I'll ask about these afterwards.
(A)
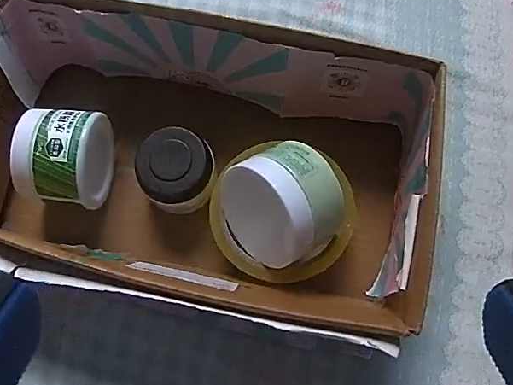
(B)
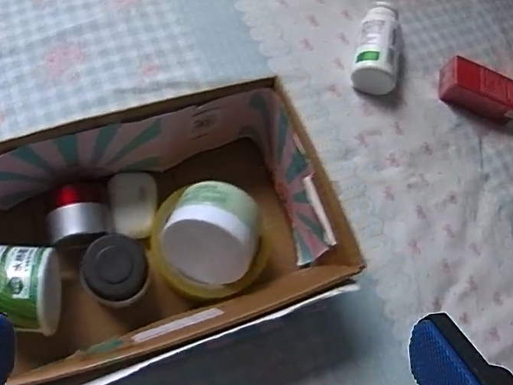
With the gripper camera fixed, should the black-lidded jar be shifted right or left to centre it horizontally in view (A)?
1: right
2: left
1
